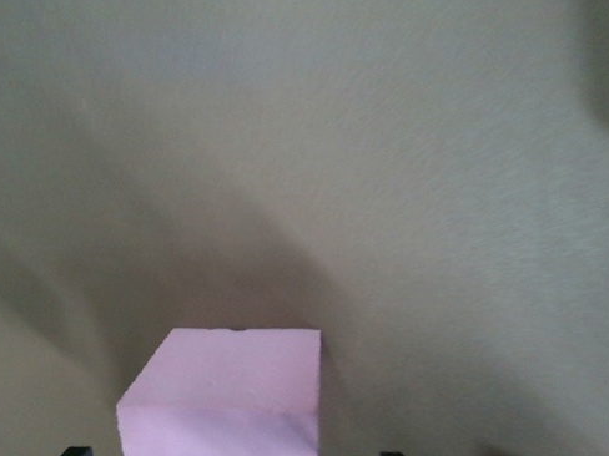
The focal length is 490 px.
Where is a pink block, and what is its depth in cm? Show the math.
Position in the image: (217, 418)
Opposite edges: (121, 441), (316, 445)
Size in the image = sqrt((316 - 121)^2 + (445 - 441)^2) = 195 px
Actual size ≈ 6.0 cm
Depth = focal length * actual size / size in the image = 490 * 6.0 / 195 = 15.1 cm
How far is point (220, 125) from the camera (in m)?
0.17
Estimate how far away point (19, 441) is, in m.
0.23
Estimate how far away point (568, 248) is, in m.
0.17
